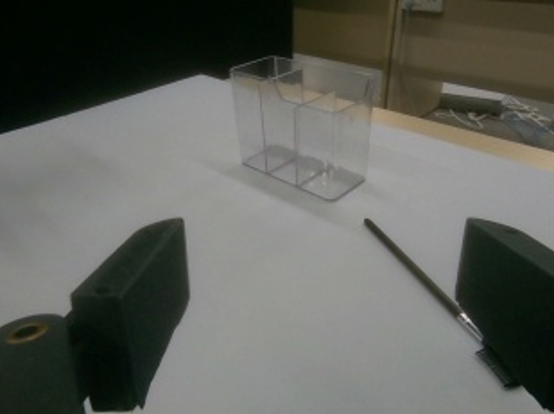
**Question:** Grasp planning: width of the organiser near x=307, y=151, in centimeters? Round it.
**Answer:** Approximately 13cm.

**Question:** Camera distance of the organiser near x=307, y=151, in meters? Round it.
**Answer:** Roughly 0.35m.

